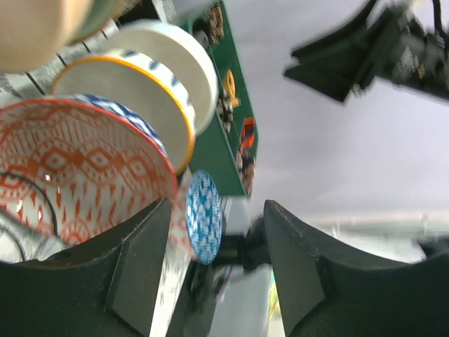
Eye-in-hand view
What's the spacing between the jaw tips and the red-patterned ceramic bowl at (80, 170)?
~4.6 inches
